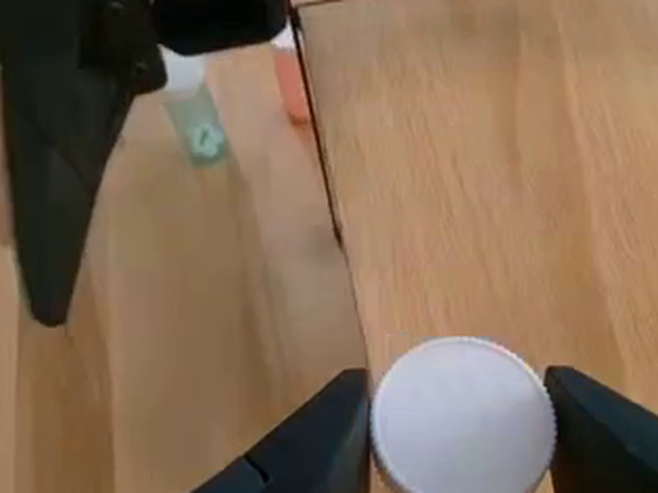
| distance camera to the spot at pixel 303,128 | 38 centimeters |
| distance camera to the spot at pixel 613,249 | 17 centimeters |
| distance camera to the spot at pixel 441,34 | 21 centimeters |
| distance camera to the spot at pixel 44,425 | 32 centimeters |
| distance camera to the spot at pixel 360,15 | 22 centimeters |
| distance camera to the spot at pixel 51,445 | 31 centimeters |
| range to the spot at pixel 387,78 | 20 centimeters |
| real distance the spot at pixel 441,34 to the spot at pixel 360,15 | 3 centimeters |
